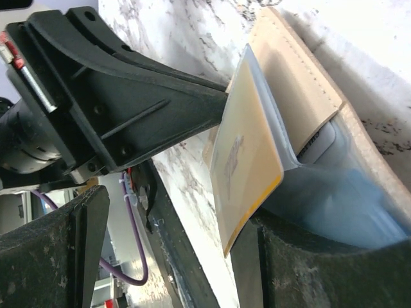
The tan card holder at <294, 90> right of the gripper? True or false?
true
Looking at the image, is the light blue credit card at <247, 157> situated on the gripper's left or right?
right
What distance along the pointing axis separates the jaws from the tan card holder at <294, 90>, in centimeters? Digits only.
0.6
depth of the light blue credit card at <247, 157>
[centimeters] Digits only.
11.1
